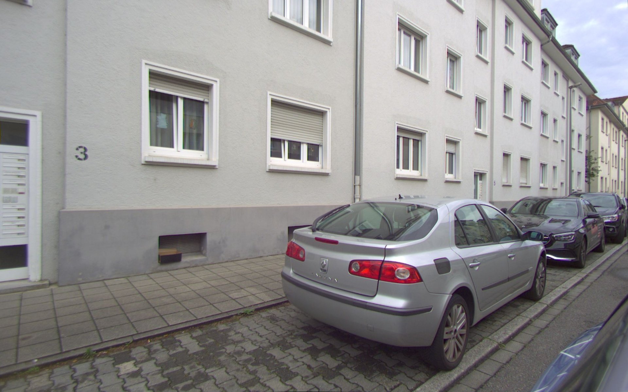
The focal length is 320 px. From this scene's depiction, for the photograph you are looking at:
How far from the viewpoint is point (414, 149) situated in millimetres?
10776

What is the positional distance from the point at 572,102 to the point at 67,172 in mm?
31126

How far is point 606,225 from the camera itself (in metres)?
8.42

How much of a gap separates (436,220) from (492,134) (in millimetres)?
13497

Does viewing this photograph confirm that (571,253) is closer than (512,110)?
Yes

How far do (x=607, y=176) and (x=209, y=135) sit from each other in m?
44.7

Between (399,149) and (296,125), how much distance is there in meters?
3.87

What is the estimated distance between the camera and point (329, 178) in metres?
7.97

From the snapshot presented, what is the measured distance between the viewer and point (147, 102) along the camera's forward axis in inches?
208

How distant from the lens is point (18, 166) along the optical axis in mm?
4517

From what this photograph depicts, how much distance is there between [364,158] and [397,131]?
1635 mm

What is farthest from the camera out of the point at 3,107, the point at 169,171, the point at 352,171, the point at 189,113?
the point at 352,171

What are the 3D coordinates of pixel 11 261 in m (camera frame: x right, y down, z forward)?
(-4.04, 0.91, 4.41)

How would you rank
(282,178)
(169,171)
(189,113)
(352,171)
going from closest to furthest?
(169,171), (189,113), (282,178), (352,171)

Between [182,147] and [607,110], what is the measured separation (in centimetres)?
4485

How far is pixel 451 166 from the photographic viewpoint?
1238cm

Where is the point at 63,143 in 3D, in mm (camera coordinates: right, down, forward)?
(-3532, -668, 4667)

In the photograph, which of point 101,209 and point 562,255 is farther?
point 562,255

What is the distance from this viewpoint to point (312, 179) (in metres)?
7.60

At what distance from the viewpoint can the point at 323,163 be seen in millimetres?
8044

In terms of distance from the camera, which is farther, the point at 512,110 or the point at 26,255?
the point at 512,110

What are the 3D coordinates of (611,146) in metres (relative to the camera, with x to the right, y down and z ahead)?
(33.72, -4.97, 36.30)

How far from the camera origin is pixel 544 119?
20.3m
